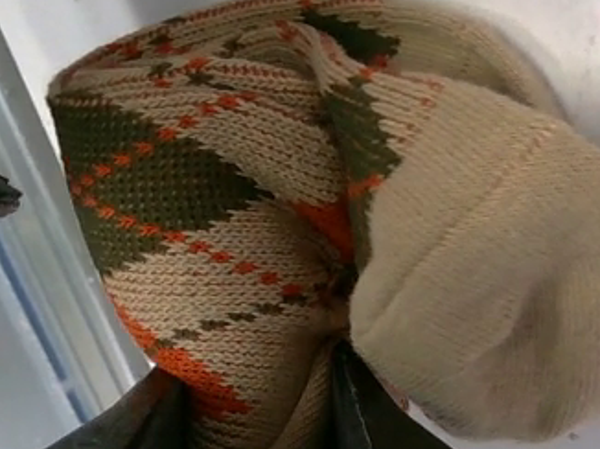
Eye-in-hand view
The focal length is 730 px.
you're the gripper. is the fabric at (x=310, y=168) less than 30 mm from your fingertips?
Nope.
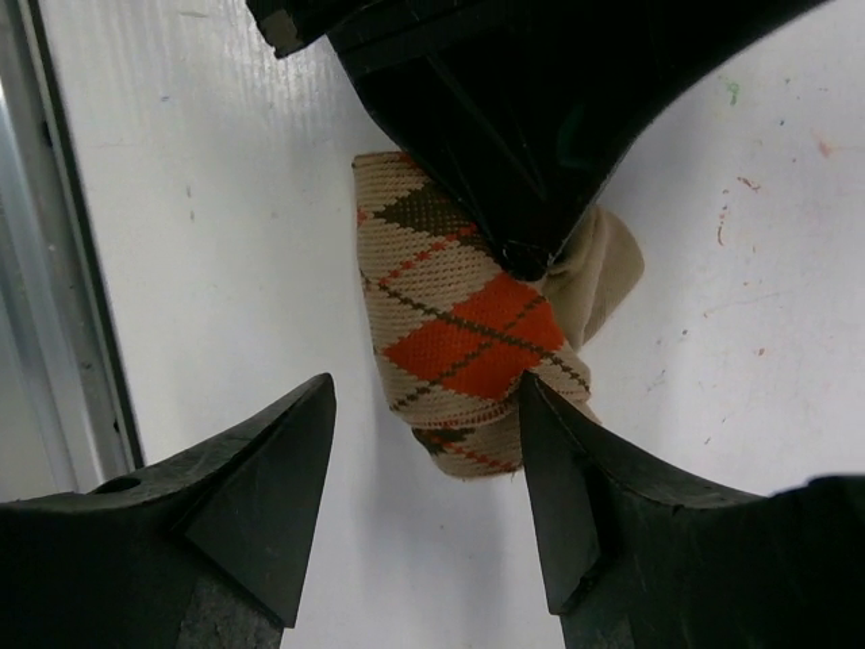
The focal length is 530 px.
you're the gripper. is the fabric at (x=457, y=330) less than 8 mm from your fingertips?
Nope.
